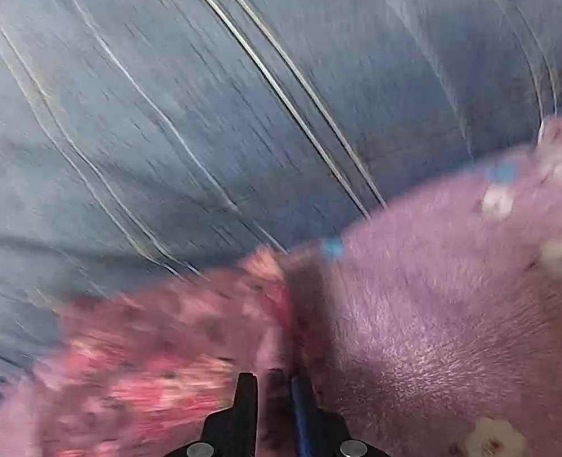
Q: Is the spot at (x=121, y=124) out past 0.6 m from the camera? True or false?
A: false
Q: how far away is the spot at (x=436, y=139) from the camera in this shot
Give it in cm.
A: 22.0 cm from the camera.
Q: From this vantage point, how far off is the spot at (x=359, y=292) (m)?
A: 0.174 m, roughly.
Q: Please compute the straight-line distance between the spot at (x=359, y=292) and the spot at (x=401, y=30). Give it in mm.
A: My estimate is 167 mm.
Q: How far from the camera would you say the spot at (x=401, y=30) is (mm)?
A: I'd say 188 mm.
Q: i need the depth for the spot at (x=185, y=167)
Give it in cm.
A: About 24.9 cm.
